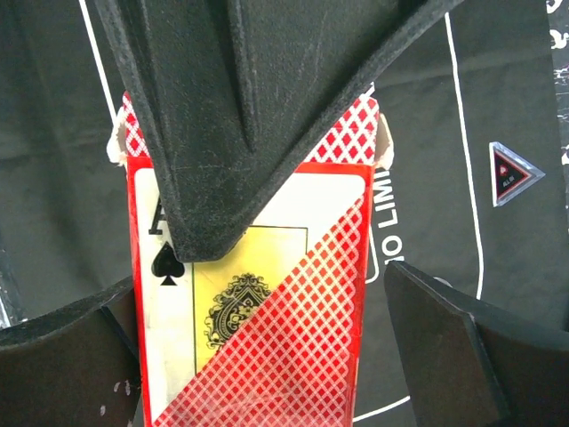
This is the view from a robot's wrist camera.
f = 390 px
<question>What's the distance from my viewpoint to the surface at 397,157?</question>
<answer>I'd say 0.402 meters.</answer>
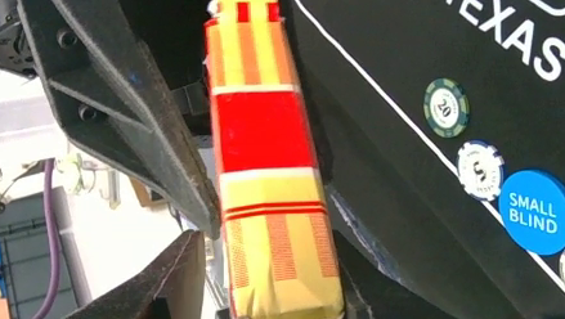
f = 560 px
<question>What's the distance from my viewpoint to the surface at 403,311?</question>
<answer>I'd say 0.088 meters.</answer>
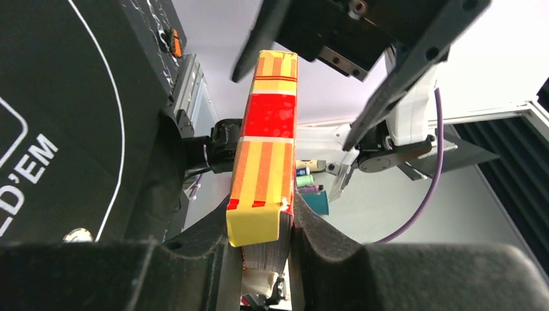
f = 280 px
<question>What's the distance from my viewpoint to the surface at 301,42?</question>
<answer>I'd say 0.235 meters.</answer>
